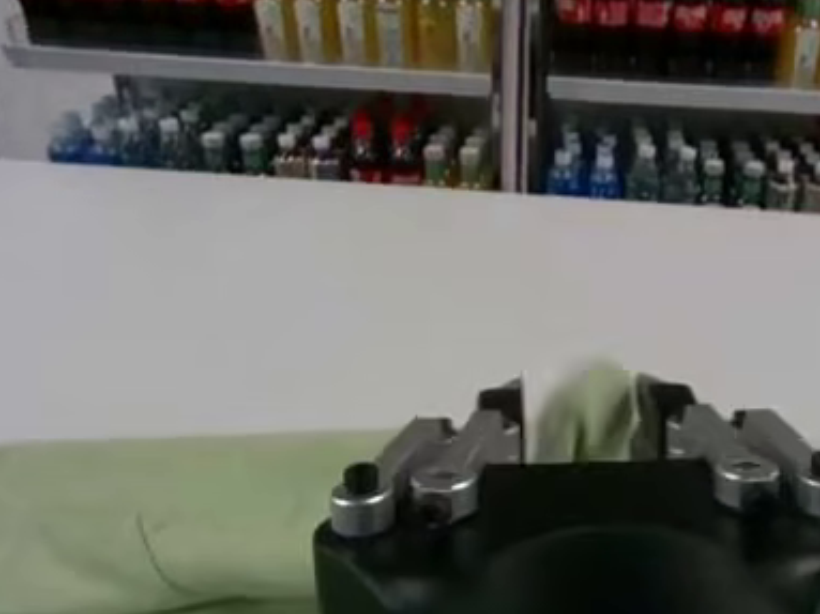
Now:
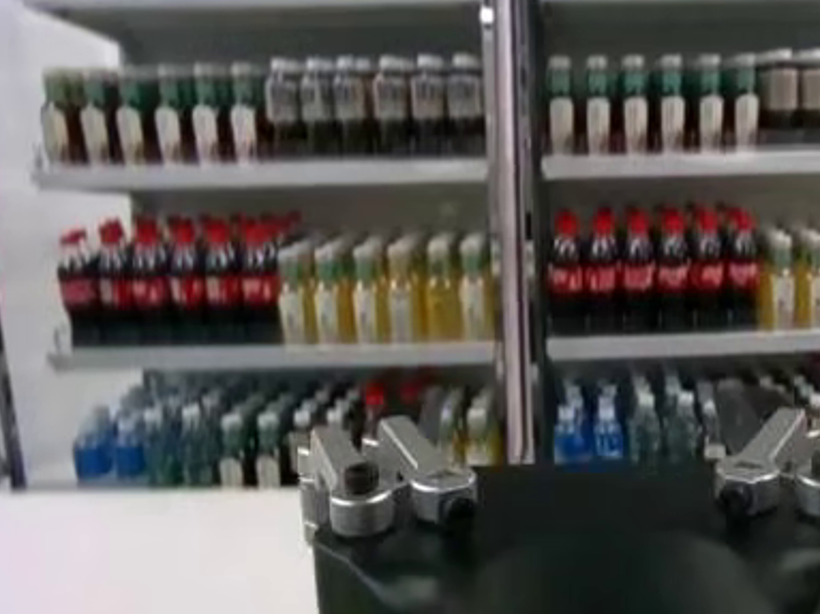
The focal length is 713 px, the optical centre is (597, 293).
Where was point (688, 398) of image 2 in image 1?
[690, 154]
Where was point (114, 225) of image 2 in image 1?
out of view
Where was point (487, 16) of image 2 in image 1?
out of view
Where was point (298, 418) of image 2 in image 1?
[283, 141]
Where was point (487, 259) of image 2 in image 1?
out of view
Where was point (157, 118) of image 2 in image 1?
out of view
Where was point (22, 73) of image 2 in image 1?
out of view
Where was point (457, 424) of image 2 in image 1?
[448, 163]
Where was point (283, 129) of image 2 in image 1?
out of view
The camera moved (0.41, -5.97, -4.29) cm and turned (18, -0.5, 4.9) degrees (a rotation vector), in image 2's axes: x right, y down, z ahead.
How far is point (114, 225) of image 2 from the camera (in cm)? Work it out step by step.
In image 1: out of view, so can't triangulate
Depth by eye ~ 147.4 cm
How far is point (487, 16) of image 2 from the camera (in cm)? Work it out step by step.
In image 1: out of view, so can't triangulate
Depth by eye ~ 125.4 cm
